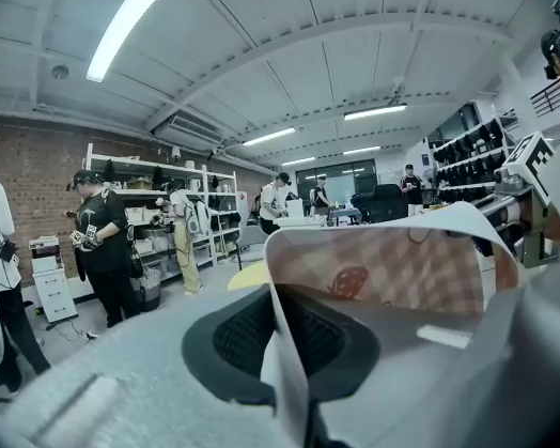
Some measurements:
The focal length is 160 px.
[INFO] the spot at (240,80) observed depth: 172 cm.
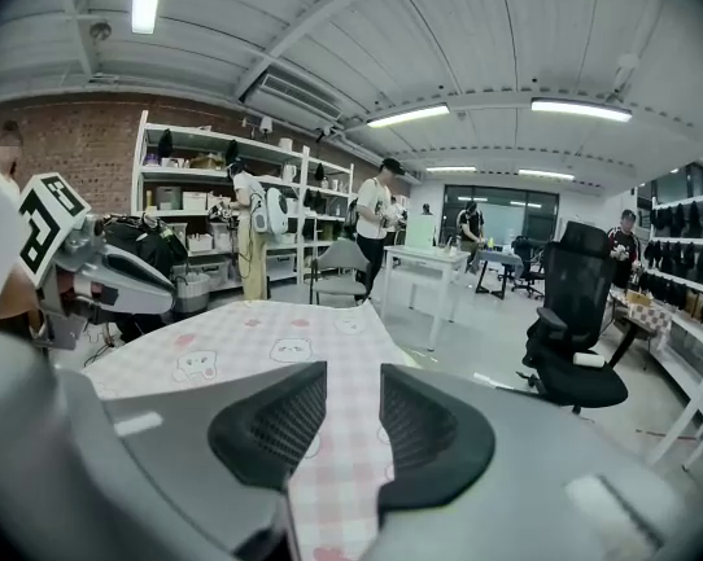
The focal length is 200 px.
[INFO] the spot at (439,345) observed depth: 160 cm.
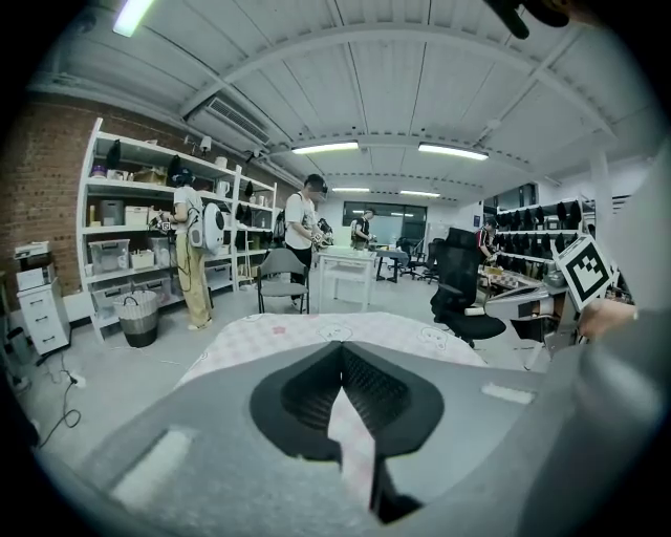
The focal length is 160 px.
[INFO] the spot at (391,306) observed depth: 228 cm.
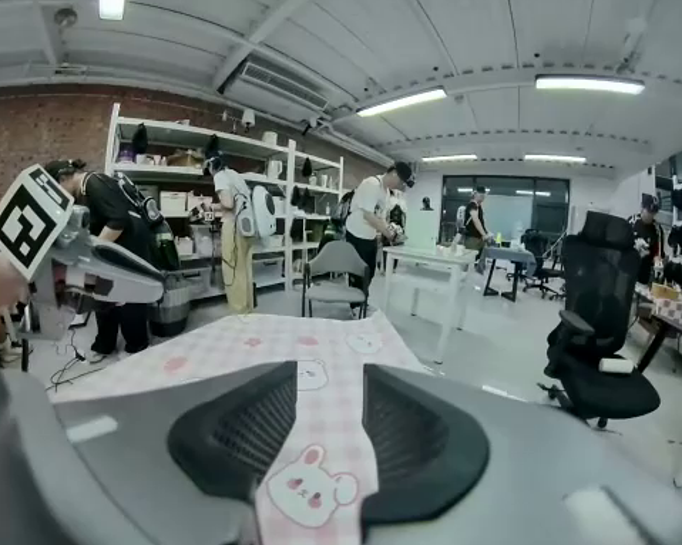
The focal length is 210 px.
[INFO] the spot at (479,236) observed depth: 298 cm.
